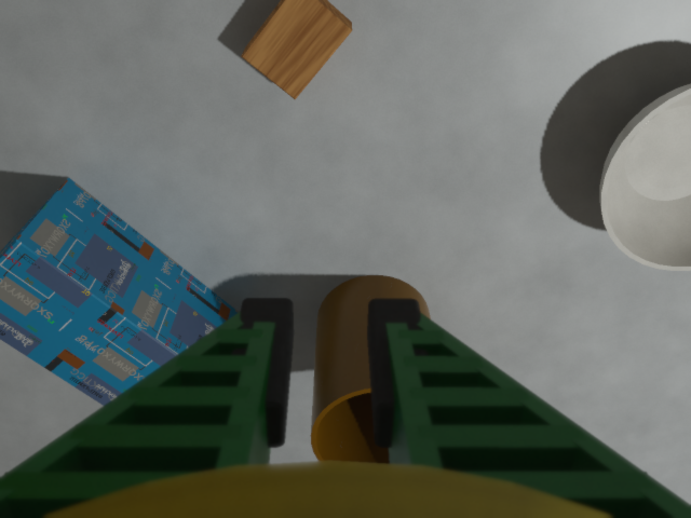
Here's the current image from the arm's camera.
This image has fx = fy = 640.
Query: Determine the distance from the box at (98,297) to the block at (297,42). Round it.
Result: I get 18 cm.
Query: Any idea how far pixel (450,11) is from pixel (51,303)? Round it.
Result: Somewhere around 27 cm.
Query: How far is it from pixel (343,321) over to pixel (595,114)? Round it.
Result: It's about 20 cm.
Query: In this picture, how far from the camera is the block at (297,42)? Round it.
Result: Roughly 33 cm from the viewpoint.
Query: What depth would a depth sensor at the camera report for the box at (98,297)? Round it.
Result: Maybe 36 cm.
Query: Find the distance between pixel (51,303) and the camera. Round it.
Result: Roughly 36 cm.
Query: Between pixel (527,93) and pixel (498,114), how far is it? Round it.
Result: That's roughly 2 cm.
